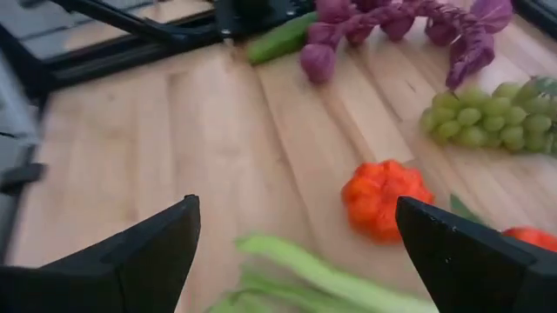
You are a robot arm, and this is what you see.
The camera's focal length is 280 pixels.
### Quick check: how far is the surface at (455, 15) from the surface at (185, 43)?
roughly 0.388 m

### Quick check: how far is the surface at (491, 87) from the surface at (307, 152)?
roughly 0.247 m

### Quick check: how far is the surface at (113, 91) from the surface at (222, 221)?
roughly 0.295 m

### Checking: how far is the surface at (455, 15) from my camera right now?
Estimated at 0.350 m.

